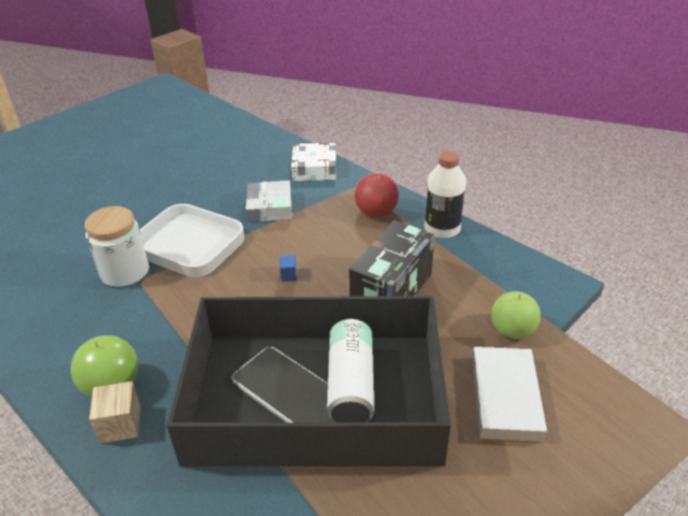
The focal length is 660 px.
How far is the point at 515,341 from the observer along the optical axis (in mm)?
881

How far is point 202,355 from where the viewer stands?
2.751 feet

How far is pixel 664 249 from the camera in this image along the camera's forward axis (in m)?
2.27

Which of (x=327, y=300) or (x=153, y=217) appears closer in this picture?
(x=327, y=300)

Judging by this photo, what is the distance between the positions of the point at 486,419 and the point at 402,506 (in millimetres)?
141

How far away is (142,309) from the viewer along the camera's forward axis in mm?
946

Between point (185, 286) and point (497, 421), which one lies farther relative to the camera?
point (185, 286)

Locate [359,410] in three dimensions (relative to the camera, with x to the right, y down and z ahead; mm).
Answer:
(18, 172, 741)

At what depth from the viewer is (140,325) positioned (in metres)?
0.92

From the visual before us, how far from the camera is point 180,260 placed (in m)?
1.02

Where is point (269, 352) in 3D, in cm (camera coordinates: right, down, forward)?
(-9.8, 12.3, 86.0)

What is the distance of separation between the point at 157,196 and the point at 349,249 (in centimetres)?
37.8

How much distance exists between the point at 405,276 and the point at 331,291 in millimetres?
128

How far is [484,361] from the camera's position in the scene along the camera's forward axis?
0.83 metres

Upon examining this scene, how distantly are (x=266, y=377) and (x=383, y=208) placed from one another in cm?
37.1

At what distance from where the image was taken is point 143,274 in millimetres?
991

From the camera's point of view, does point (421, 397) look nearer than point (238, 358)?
Yes
